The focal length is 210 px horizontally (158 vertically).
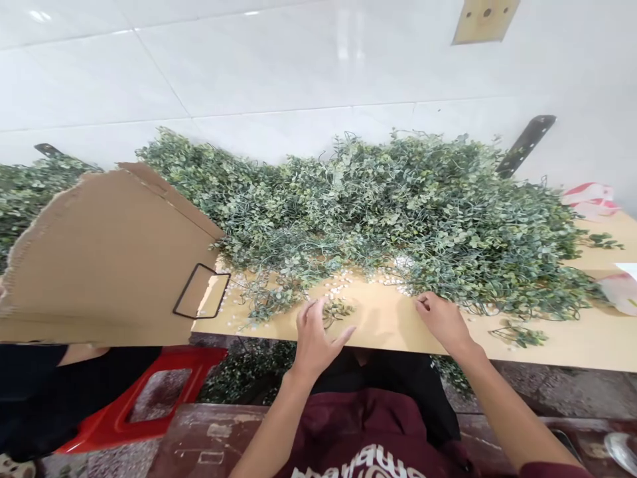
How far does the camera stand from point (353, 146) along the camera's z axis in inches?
21.19

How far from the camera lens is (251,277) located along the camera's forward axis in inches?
22.34

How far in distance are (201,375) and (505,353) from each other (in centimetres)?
119.2

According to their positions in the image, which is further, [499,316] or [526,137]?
[526,137]

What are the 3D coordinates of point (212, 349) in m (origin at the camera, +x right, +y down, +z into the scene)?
(-0.550, 0.771, 1.134)

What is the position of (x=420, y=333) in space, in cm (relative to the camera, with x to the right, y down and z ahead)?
(20.9, 25.7, 41.7)

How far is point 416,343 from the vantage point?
402mm

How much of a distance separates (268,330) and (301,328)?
0.116m

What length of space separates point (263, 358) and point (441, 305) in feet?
3.508

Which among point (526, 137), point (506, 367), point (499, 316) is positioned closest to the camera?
point (499, 316)

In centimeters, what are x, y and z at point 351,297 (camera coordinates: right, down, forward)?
(7.9, 18.3, 49.2)

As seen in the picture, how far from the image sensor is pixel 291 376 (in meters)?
0.356

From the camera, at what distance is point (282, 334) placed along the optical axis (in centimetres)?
45.6

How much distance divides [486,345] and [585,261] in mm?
378

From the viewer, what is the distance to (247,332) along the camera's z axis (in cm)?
46.7

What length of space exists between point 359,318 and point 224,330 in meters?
0.304

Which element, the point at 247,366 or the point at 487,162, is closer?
the point at 487,162

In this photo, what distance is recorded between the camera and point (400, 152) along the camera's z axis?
0.512m

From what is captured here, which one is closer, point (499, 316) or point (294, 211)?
point (499, 316)

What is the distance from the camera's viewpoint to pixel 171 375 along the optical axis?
45.14 inches

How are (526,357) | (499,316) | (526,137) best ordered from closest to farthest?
1. (526,357)
2. (499,316)
3. (526,137)

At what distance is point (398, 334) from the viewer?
1.370 feet

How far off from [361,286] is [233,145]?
68.0cm
